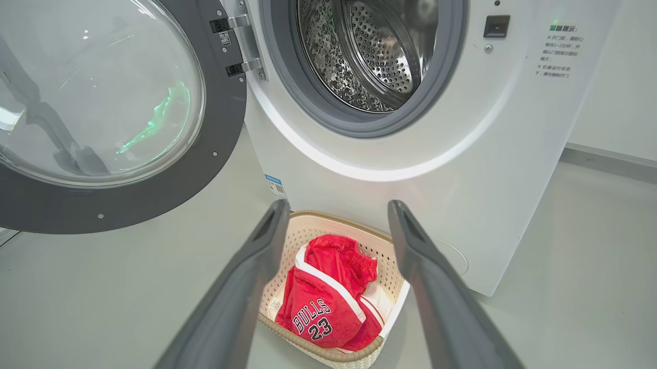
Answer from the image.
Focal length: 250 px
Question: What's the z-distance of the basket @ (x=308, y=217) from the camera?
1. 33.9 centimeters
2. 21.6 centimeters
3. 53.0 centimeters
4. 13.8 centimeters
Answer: 3. 53.0 centimeters

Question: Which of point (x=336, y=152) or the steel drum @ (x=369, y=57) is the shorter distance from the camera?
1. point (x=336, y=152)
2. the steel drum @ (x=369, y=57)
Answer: 1. point (x=336, y=152)

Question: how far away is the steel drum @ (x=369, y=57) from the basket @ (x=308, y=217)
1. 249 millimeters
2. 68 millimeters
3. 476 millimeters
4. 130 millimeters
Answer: 3. 476 millimeters

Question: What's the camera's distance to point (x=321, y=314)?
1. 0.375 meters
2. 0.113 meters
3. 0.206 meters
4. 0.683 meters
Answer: 1. 0.375 meters

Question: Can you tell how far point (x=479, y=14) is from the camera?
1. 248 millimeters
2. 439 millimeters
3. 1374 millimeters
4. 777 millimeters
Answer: 1. 248 millimeters

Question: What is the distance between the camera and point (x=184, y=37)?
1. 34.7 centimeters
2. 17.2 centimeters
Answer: 1. 34.7 centimeters

